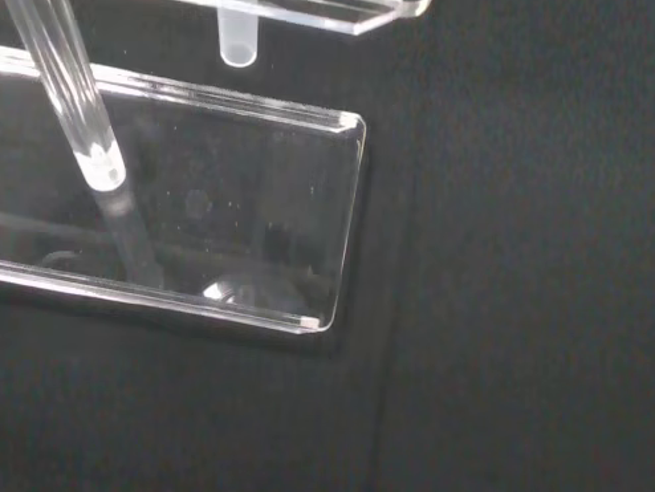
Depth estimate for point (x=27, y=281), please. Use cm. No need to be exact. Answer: 31cm
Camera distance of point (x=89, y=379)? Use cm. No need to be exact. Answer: 30cm
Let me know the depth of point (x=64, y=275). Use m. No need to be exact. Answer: 0.31m
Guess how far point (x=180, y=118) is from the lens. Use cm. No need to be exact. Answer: 34cm
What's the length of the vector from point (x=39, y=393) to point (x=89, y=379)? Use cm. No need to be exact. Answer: 2cm
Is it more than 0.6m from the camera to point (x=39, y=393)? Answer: no
